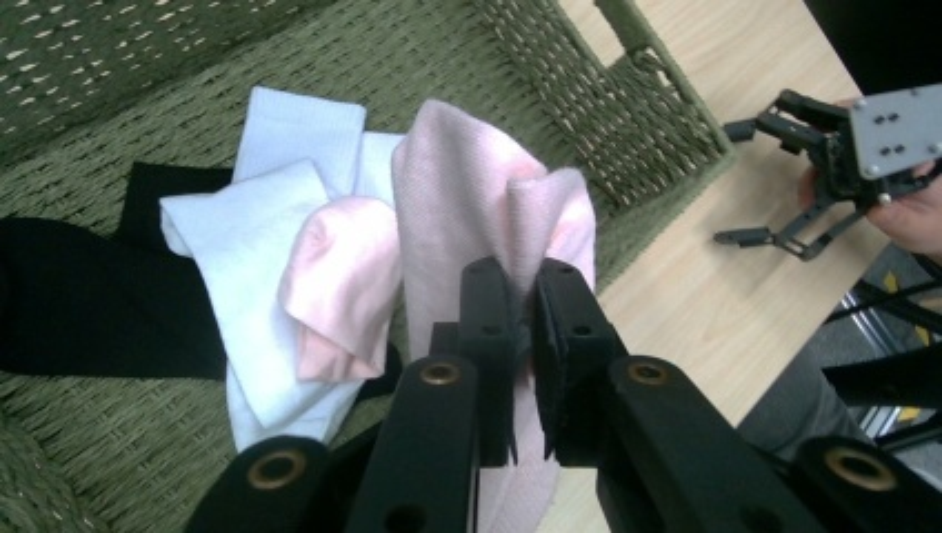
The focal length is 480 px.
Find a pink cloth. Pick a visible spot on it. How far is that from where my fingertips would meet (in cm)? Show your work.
Where the fingertips would meet: at (512, 298), depth ≈ 11.4 cm
Pink cloth: at (341, 278), depth ≈ 24.7 cm
Forward = object depth − fingertip depth = 24.7 − 11.4 = 13.3 cm
Right of the fingertips ≈ -7.6 cm
Down from the fingertips ≈ -0.1 cm
Straight-line distance = √(forward² + right² + down²) = √(13.3² + (-7.6)² + (-0.1)²) = 15.3 cm
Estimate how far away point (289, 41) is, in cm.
31.8
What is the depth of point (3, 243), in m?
0.243
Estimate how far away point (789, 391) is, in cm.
46.5
